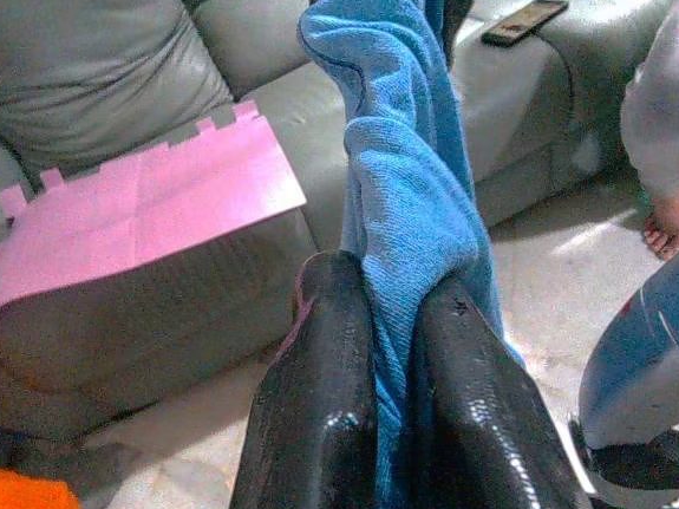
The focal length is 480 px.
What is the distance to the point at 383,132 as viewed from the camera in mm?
103

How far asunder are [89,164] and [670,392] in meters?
1.10

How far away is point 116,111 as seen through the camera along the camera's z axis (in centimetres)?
104.7

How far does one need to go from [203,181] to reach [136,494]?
60.4cm

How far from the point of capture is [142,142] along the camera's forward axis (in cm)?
108.5

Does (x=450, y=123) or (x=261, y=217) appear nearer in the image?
(x=450, y=123)

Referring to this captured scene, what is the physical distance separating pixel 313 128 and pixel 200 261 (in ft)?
1.06

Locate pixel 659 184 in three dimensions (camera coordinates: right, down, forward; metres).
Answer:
(0.553, -0.121, 0.820)

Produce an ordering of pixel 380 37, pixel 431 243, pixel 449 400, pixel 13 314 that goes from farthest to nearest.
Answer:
pixel 13 314 > pixel 380 37 > pixel 431 243 > pixel 449 400

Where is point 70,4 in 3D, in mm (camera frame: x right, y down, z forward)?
(-531, -494, 949)

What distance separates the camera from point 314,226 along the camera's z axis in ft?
2.67

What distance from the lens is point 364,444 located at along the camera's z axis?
0.06m

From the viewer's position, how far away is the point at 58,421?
0.91m

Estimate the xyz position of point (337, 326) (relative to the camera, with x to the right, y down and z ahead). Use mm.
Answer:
(0, 10, 66)

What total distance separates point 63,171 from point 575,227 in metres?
1.11

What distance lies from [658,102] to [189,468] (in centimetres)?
101.0

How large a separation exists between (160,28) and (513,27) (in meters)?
0.73

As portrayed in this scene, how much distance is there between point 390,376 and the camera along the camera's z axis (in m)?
0.07

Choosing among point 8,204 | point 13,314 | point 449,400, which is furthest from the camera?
point 8,204

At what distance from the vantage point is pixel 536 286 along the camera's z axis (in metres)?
0.95

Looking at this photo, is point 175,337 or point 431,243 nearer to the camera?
point 431,243

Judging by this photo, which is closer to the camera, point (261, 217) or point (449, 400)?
point (449, 400)

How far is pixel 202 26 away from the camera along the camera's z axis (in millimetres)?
1103
